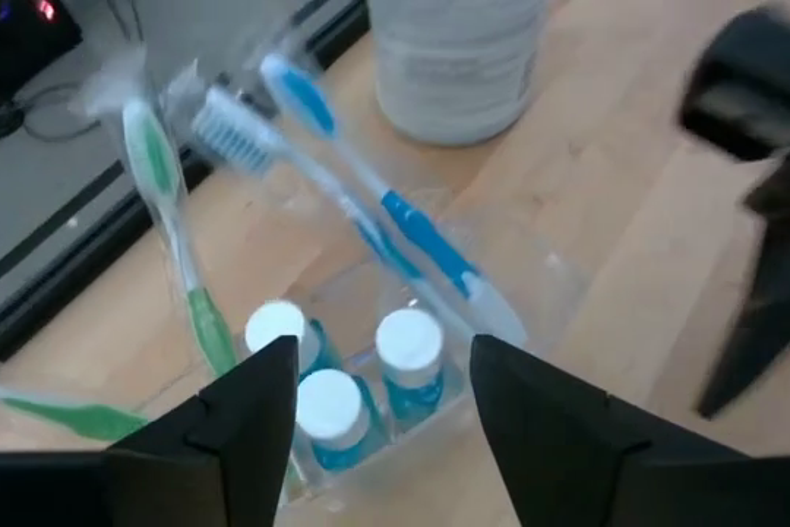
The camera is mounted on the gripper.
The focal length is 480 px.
fingertip distance (the blue-and-white toothbrush seen at (297,94)) (centimeters): 8
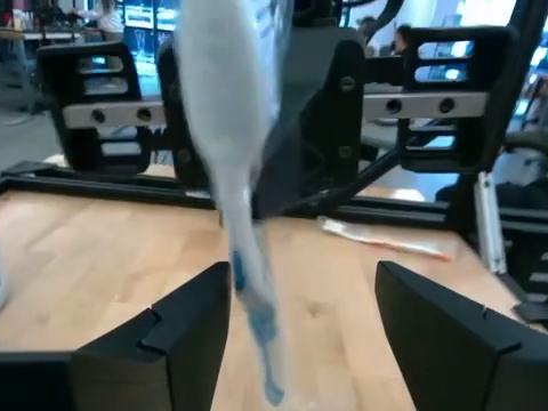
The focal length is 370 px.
fingertip distance (the toothbrush seen at (227,30)) (centimeters): 7
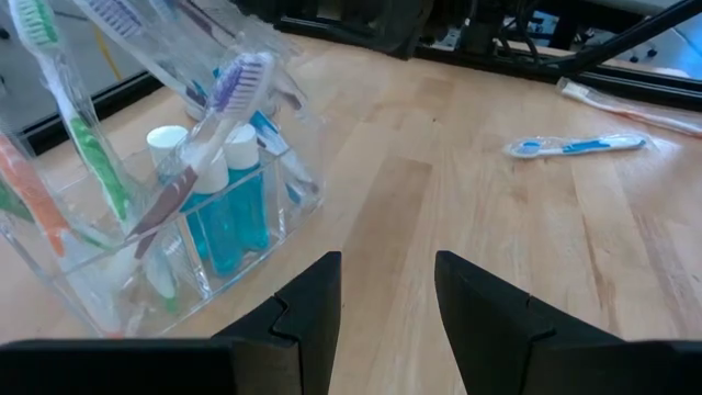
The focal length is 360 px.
fingertip distance (the toothbrush seen at (528,148)) (centimeters): 34
